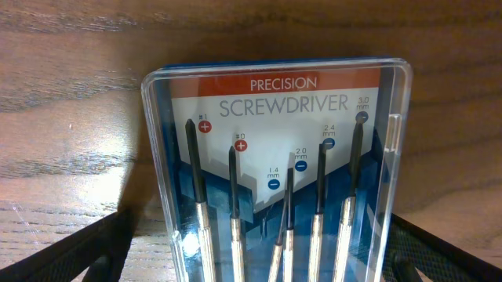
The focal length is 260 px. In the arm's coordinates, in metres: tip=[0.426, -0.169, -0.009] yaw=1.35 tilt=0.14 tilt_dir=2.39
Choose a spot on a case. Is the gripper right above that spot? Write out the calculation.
Case: pixel (269, 108)
Spot straight below the gripper: (248, 233)
Gap right in the picture ~ 0.006 m
Gap up in the picture ~ 0.047 m
Picture right, in the arm's axes = (cos(yaw), sin(yaw)) = (cos(1.35), sin(1.35)) = (0.219, 0.976)
Picture up, in the arm's axes = (-sin(yaw), cos(yaw)) = (-0.976, 0.219)
Move = gap right * picture right + gap up * picture up = 0.006 * (0.219, 0.976) + 0.047 * (-0.976, 0.219) = (-0.045, 0.016) m
Target = tip + move = (0.426, -0.169) + (-0.045, 0.016) = (0.381, -0.153) m
Distance to move = sqrt((-0.045)**2 + 0.016**2) = 0.048 m
Lined up (within 0.02 m)? 0.048 >= 0.02, so no
